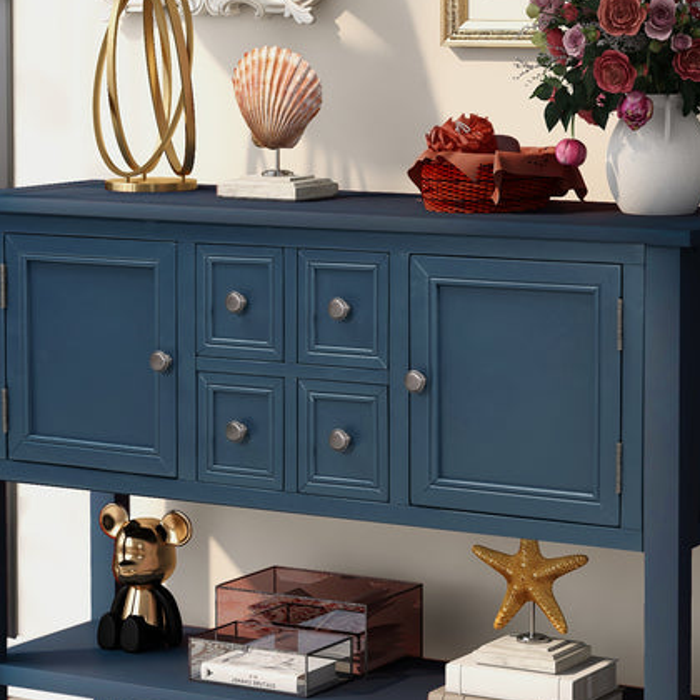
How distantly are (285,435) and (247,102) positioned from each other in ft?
2.28

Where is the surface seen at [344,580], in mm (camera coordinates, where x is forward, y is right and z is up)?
(6487, -11, -432)

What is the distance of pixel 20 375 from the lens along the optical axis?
6.20 metres

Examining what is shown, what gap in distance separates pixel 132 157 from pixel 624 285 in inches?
68.9

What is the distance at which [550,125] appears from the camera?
5.56 metres

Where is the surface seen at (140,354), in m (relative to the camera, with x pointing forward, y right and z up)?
(6.00, -0.36, -0.01)

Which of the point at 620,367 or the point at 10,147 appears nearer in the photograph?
the point at 620,367

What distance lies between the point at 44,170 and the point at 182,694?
1.43 metres

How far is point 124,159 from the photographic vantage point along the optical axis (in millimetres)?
6577

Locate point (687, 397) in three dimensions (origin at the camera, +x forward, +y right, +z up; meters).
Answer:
(5.23, 0.51, -0.07)

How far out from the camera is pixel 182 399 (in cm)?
593

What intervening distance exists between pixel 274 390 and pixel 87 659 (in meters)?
0.92

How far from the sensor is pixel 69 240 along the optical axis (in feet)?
19.9

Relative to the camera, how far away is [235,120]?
6745 mm

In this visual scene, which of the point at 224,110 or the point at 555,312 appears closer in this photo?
the point at 555,312

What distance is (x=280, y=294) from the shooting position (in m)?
5.74

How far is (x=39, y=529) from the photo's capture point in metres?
7.27

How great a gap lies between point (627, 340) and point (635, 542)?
1.03 feet

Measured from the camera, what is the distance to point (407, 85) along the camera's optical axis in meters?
6.41

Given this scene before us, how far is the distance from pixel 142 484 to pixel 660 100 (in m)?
1.21

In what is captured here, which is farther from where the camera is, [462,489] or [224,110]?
[224,110]
